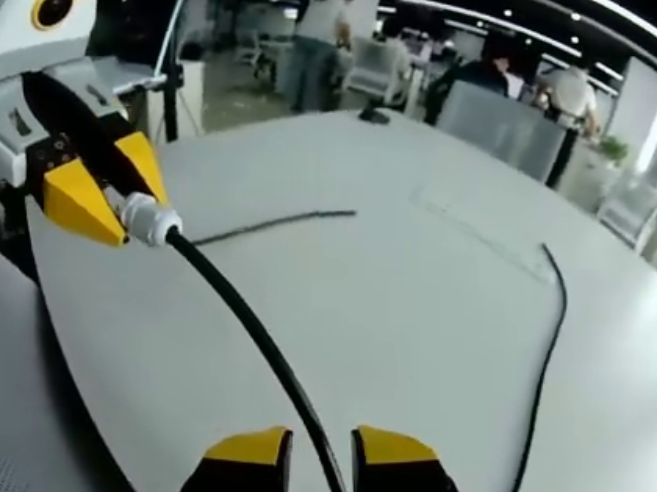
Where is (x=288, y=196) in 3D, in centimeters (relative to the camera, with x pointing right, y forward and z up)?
(-6.2, 51.5, 7.9)

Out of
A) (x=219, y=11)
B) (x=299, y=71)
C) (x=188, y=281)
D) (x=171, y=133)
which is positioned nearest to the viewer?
(x=188, y=281)

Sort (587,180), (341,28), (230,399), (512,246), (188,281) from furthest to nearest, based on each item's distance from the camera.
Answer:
1. (341,28)
2. (587,180)
3. (512,246)
4. (188,281)
5. (230,399)

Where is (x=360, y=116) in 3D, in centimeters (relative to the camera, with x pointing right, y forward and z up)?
(10.4, 98.6, 41.0)

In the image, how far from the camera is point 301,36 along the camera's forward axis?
3.069 meters

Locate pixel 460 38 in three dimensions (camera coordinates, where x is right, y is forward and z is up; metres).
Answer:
(1.755, 3.473, 2.746)

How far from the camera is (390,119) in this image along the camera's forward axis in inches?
39.22

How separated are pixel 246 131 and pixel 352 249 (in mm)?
459

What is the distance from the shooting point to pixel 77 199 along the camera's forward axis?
0.352 ft

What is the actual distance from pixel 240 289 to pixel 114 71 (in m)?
0.651

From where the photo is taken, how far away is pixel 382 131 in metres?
0.920

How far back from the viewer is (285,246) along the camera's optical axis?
414 millimetres

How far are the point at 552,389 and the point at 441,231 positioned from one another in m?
0.299

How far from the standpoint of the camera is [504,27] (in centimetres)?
311.9

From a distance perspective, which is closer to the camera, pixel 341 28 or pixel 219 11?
pixel 341 28

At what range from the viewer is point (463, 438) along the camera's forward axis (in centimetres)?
24.3

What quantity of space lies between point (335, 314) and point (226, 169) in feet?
1.170

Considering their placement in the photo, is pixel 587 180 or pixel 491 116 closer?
pixel 491 116

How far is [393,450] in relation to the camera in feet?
0.265

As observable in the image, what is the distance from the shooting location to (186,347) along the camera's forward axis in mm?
271

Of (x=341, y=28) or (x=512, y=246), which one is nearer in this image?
(x=512, y=246)

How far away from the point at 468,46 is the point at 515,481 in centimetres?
462.4

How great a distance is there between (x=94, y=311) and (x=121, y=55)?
0.739m
